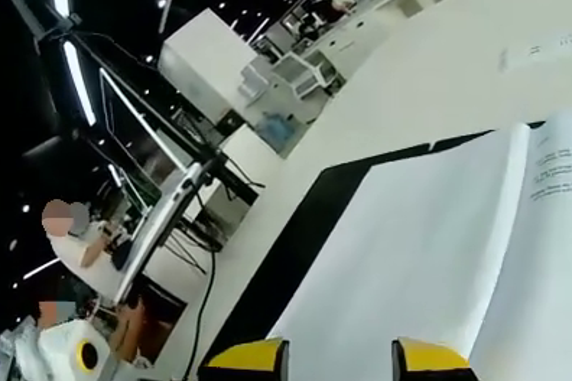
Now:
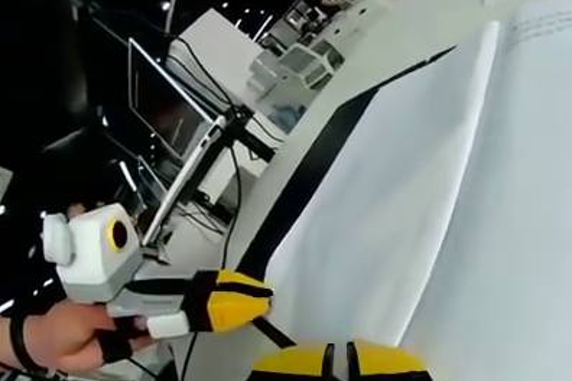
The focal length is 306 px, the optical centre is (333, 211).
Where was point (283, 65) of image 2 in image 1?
[275, 73]
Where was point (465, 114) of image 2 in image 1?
[470, 292]
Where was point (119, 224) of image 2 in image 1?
[88, 346]
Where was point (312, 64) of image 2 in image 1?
[304, 74]
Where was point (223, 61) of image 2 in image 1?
[213, 66]
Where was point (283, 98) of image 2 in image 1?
[273, 106]
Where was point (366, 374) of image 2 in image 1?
on the gripper
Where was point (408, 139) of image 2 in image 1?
[397, 286]
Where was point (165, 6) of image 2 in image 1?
[161, 3]
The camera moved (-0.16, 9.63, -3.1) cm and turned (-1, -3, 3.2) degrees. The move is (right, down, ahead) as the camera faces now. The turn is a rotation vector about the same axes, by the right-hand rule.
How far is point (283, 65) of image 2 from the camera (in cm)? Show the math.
In image 1: (275, 73)
Lens distortion: too large to triangulate
Depth by eye ≈ 318.6 cm
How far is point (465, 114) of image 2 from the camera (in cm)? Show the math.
In image 1: (470, 292)
Lens distortion: too large to triangulate
Depth by eye ≈ 17.2 cm
